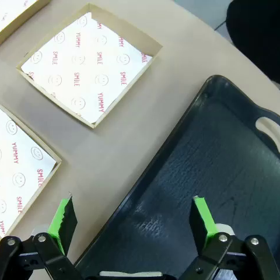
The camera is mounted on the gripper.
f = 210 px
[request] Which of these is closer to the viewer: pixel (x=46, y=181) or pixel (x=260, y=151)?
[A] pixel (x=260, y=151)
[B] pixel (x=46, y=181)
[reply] B
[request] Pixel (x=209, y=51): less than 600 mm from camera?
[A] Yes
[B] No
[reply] A
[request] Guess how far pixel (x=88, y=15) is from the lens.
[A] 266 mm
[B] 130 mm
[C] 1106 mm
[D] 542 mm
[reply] A
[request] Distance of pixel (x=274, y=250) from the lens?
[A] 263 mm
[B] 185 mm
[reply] A
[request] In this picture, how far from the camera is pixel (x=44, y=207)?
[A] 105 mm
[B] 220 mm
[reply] B
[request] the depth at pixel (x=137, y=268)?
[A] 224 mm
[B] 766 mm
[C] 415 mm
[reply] A
